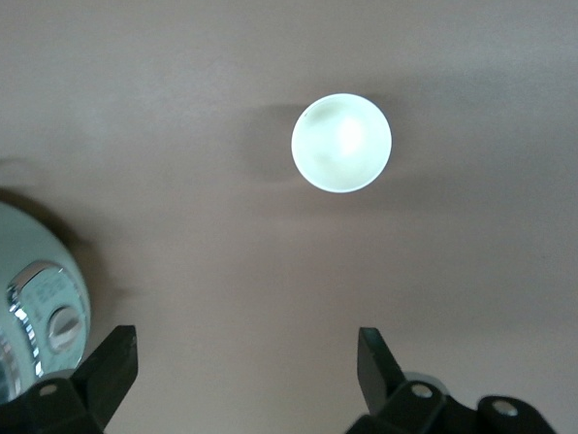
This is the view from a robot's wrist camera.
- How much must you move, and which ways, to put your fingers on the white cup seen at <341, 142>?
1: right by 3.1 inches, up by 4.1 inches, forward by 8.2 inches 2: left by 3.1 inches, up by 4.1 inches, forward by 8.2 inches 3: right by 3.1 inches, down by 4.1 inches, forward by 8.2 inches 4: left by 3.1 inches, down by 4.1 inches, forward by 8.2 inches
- 1: right by 3.1 inches, up by 4.1 inches, forward by 8.2 inches
